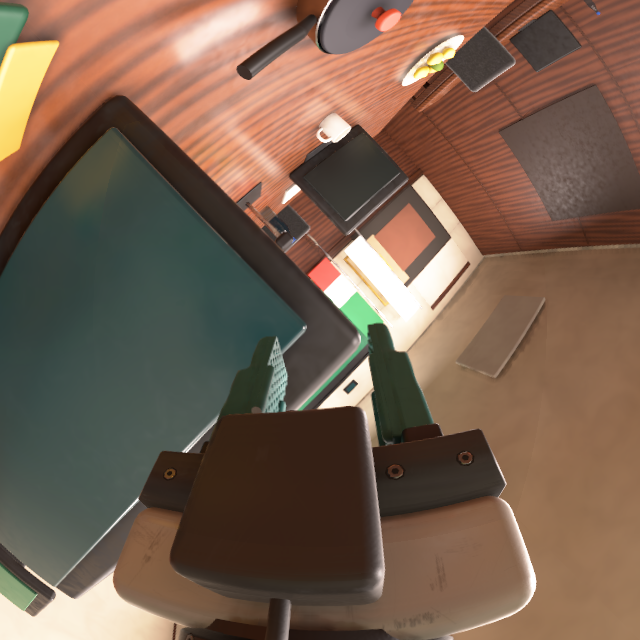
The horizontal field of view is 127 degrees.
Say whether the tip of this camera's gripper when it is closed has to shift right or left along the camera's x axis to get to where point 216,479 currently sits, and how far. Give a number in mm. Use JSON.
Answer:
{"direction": "left", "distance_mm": 20}

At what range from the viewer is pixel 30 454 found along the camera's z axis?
0.17 meters

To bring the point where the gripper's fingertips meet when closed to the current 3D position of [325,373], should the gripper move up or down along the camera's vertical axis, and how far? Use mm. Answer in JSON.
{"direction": "down", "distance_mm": 28}

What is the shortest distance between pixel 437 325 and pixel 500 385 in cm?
185.6

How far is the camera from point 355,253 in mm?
3732

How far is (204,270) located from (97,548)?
0.38 m

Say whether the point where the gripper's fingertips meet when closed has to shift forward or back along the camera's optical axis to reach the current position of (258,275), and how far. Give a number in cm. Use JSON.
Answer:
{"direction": "forward", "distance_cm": 6.0}

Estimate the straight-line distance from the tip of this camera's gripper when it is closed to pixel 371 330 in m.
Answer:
0.03

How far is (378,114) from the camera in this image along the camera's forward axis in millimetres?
1224

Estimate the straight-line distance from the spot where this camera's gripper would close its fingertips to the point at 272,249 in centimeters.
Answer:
10.7

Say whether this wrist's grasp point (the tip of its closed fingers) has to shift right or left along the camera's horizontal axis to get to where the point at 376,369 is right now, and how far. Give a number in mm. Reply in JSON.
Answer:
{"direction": "right", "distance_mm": 20}

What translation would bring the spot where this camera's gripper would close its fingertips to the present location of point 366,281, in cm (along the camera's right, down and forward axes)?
(64.2, -55.1, 379.0)

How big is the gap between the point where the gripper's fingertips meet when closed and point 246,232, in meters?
0.12

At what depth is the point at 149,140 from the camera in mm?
186

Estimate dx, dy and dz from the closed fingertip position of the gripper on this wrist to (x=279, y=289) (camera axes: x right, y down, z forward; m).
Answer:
(-0.035, -0.042, 0.069)

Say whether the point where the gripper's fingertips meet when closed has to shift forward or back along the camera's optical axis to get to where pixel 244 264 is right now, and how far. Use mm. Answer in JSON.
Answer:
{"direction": "forward", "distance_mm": 53}

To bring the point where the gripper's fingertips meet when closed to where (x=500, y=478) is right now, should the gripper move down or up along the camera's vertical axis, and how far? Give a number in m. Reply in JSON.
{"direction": "down", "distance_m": 0.019}

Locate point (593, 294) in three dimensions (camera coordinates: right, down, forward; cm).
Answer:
(292.4, -27.3, 209.4)

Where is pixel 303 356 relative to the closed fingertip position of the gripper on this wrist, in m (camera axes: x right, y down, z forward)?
(-0.016, 0.013, 0.079)

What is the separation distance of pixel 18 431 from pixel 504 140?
394.5 cm
